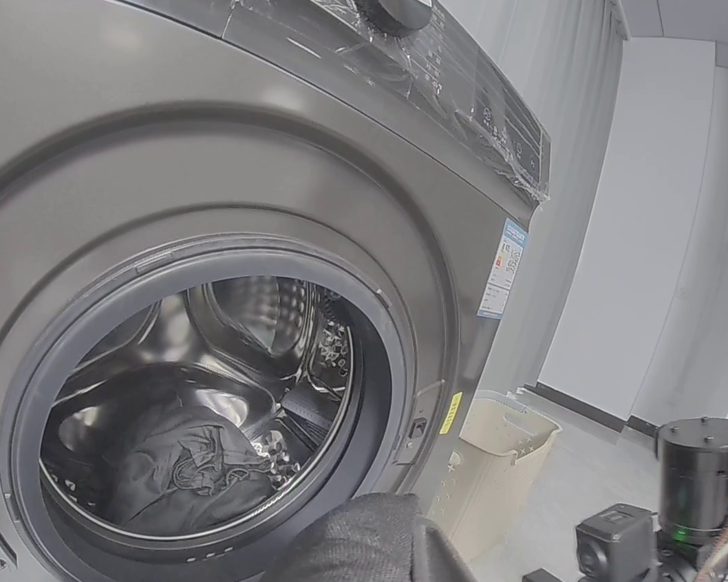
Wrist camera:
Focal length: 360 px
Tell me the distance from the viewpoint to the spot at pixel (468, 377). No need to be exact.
The camera is 425 millimeters from the spot at pixel (468, 377).

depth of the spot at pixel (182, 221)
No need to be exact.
It's 186 millimeters away.

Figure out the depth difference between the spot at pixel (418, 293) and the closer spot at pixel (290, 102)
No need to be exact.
Depth difference is 132 millimeters.

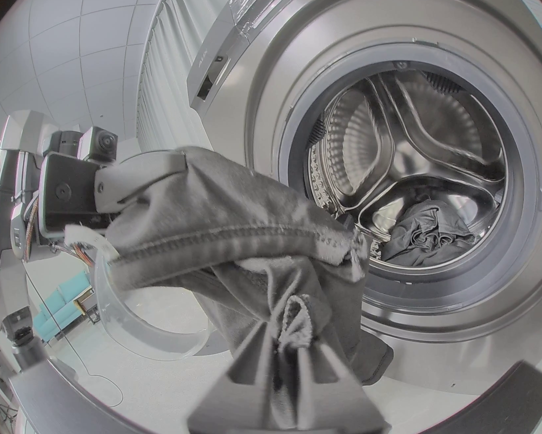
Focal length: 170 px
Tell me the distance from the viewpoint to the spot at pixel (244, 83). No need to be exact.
The camera is 218 millimeters from the spot at pixel (244, 83).

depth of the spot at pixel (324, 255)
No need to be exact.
It's 84 millimeters away.

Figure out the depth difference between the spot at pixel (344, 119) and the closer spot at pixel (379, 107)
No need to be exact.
Depth difference is 99 millimeters.

